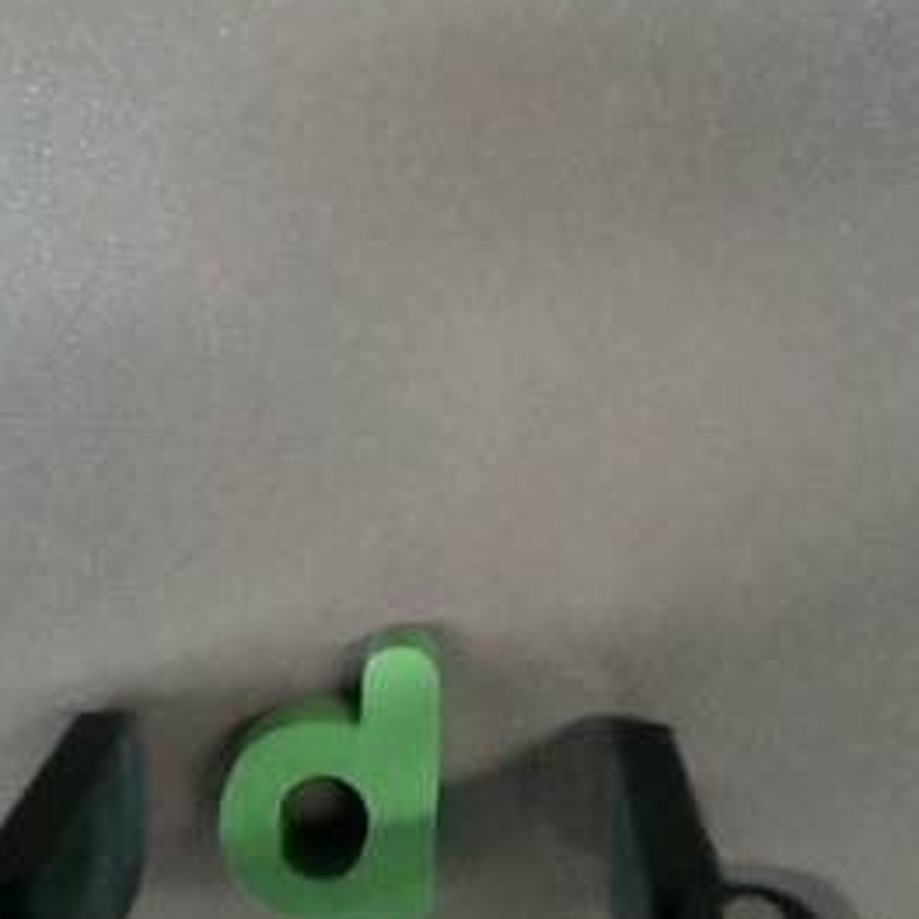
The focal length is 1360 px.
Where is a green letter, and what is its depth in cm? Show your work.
Location: (354, 864)
Endpoints: (228, 777), (438, 777)
Size in the image = 438 - 228 = 210 px
Physical size ≈ 2.3 cm
Depth = focal length × physical size / size in the image = 1360 × 2.3 / 210 = 14.9 cm
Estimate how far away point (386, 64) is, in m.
0.147
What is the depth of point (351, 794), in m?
0.157
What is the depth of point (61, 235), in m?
0.150
